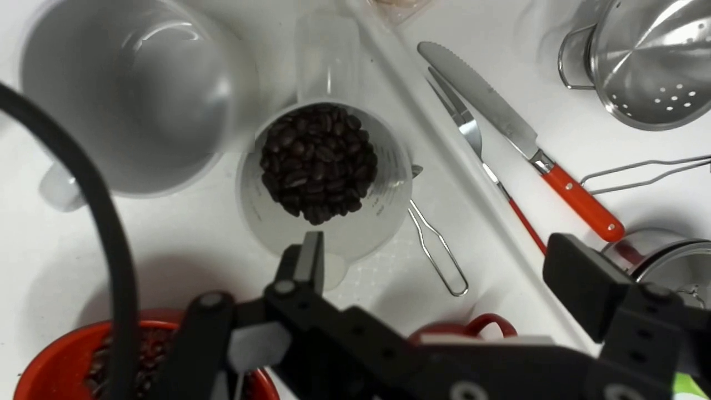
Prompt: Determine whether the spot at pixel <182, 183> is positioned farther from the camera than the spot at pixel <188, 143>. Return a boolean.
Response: false

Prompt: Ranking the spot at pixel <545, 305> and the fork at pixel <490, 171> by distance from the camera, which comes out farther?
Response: the spot at pixel <545, 305>

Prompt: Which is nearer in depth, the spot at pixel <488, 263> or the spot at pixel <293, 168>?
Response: the spot at pixel <293, 168>

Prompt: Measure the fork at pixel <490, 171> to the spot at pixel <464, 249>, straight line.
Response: 6.2 centimeters

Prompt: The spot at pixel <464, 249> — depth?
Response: 30.8 centimeters

